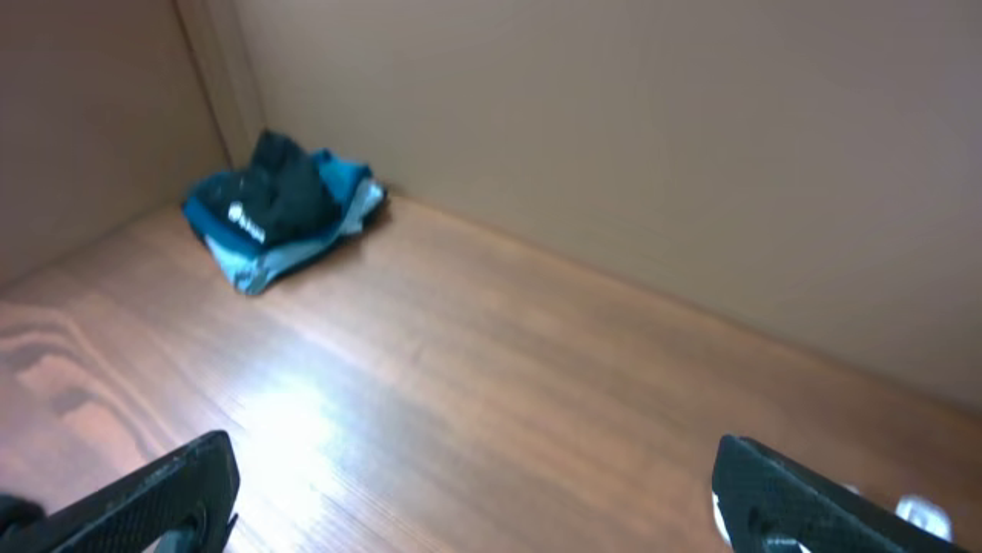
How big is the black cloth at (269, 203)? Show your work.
Actual size ≈ 17.3 cm
Endpoints: (236, 233), (314, 163)
Size in the image = sqrt((314 - 236)^2 + (233 - 163)^2) = 105 px
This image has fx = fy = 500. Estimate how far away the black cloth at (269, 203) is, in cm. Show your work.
Distance = focal length * actual size / size in the image = 500 * 17.3 / 105 = 82.4 cm
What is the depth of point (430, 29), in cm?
74.6
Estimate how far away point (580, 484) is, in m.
0.59
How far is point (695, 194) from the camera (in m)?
0.69
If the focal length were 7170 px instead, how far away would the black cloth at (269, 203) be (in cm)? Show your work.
Distance = focal length * actual size / size in the image = 7170 * 17.3 / 105 = 1181.3 cm
